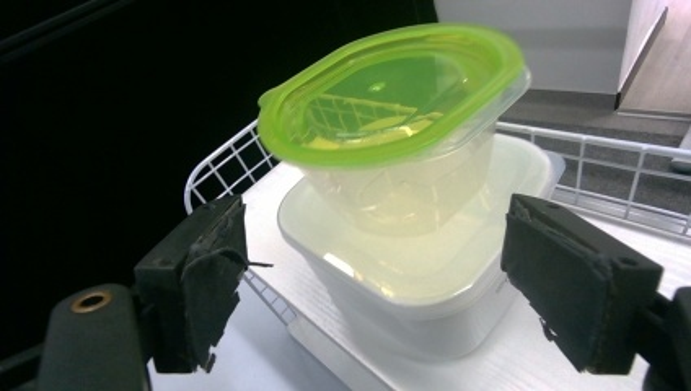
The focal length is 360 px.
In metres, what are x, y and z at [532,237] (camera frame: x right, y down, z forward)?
(0.044, 0.010, 0.083)

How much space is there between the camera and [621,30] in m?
1.32

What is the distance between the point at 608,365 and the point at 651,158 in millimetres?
1577

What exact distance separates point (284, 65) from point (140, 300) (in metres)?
1.26

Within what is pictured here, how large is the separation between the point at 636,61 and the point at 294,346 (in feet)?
6.15

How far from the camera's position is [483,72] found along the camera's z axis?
0.14 metres

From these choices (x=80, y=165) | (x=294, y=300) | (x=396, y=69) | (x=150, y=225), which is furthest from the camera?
(x=150, y=225)

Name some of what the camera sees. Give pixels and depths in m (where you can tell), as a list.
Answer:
- larger white tub [424,294]: 0.138 m
- green lid [390,88]: 0.185 m
- wire rack [220,166]

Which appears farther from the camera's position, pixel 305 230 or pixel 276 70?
pixel 276 70

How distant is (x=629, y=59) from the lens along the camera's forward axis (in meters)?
1.44

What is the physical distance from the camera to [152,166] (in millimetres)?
1066

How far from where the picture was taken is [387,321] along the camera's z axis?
0.17 meters

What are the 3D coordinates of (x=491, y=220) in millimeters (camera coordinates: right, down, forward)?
(64, 11, 153)

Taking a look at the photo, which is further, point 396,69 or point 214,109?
point 214,109

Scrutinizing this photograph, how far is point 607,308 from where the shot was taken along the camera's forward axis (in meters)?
0.07

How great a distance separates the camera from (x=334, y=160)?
0.12 metres

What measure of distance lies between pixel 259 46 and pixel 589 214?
3.726 ft

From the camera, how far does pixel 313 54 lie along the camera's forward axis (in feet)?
4.24
